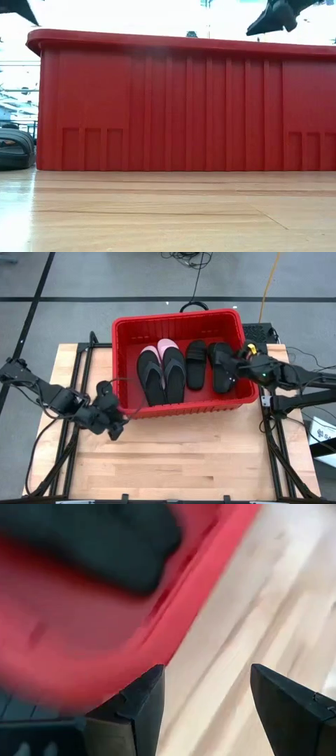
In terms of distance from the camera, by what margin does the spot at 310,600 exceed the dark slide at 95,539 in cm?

11.9

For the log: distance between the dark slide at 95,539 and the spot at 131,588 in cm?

7.3

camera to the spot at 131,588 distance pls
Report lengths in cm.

31.5

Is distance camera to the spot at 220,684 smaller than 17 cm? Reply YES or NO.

NO

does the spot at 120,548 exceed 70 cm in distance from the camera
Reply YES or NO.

NO

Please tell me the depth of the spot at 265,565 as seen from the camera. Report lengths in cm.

40.4

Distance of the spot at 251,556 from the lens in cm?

40.3

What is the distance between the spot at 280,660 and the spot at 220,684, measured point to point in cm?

11.7

